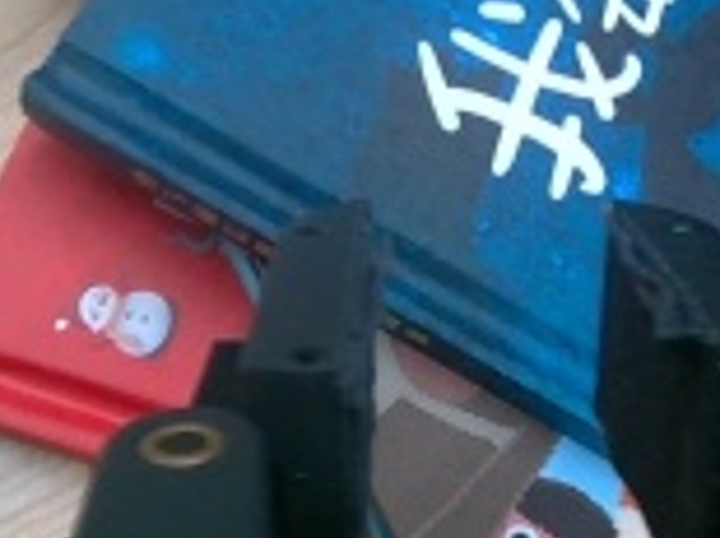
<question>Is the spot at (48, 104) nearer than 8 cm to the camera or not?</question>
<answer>no</answer>
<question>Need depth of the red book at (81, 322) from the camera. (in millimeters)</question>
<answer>About 146 mm from the camera.</answer>
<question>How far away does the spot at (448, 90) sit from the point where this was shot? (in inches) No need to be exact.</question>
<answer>It's roughly 6 in from the lens.</answer>
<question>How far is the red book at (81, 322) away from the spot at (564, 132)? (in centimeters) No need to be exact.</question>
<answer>About 8 cm, straight-line.</answer>
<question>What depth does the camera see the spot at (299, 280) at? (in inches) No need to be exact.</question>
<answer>The depth is 3 in.</answer>
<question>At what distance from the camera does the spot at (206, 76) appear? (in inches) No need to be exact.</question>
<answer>Somewhere near 6 in.</answer>
